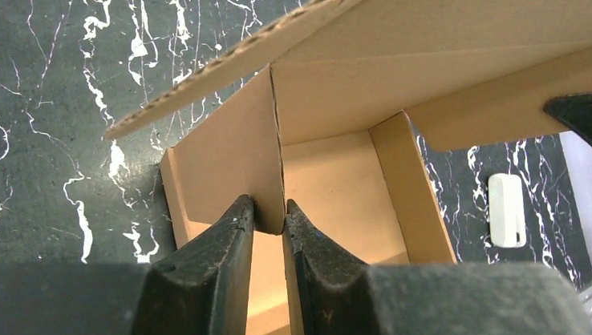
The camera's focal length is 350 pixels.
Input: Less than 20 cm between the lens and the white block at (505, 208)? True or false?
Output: False.
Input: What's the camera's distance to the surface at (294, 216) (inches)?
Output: Approx. 4.7 in.
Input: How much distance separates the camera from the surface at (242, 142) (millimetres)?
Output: Approx. 157 mm.
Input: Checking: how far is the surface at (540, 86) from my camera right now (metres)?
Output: Approx. 0.268 m.
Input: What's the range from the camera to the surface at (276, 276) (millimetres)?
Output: Approx. 339 mm.
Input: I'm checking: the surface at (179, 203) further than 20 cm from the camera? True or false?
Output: True.
